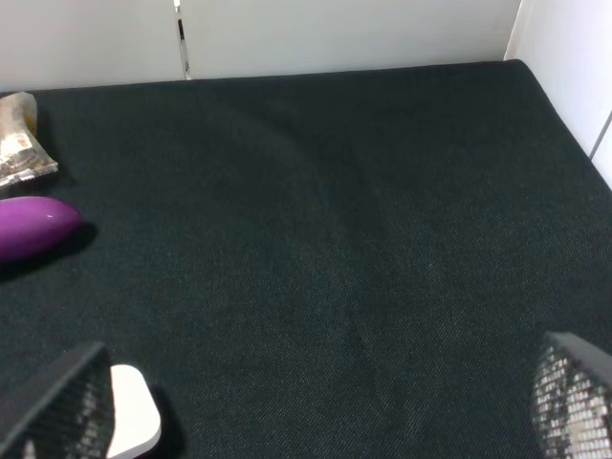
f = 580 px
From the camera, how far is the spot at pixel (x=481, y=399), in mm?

408 mm

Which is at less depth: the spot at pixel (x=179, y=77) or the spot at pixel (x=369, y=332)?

the spot at pixel (x=369, y=332)

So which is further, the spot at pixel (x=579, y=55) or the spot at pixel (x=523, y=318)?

the spot at pixel (x=579, y=55)

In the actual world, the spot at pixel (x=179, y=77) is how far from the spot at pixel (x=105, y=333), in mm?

345 mm

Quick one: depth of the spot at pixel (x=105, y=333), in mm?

436 mm

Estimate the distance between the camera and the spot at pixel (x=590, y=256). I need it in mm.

501 mm

